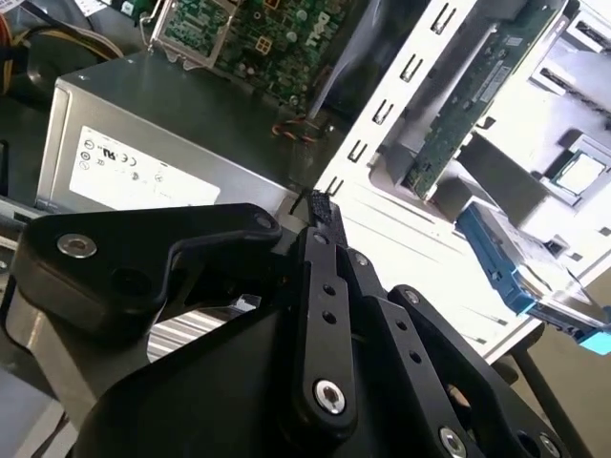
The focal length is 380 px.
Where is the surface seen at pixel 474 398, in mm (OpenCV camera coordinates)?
(40, 40, 89)

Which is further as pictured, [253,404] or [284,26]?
[284,26]

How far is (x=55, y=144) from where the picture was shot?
20.2cm

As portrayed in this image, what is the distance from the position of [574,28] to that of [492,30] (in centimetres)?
5.7

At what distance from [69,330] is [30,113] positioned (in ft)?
1.131

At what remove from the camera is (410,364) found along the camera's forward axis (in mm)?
78

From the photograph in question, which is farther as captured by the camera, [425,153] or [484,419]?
[425,153]

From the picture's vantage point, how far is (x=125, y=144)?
0.664ft

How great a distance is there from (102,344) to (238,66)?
0.291m

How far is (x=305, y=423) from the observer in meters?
0.058

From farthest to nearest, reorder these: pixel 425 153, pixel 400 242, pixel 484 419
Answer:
pixel 400 242 > pixel 425 153 > pixel 484 419

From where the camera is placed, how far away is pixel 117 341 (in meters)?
0.067

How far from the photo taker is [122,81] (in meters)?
0.218

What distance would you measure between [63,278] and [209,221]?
0.040 m

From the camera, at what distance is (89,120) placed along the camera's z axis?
196 mm

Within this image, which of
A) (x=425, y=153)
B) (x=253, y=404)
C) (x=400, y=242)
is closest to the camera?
(x=253, y=404)

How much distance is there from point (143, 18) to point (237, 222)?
10.07 inches

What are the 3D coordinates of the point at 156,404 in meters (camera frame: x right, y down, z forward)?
(-0.022, 0.026, 0.055)

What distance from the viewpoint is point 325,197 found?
15.8cm

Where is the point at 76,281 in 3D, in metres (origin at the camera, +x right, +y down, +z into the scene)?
(-0.039, 0.009, 0.063)

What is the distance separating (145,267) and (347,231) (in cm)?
35.1

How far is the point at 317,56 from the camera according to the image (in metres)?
0.310

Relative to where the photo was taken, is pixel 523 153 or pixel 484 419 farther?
pixel 523 153
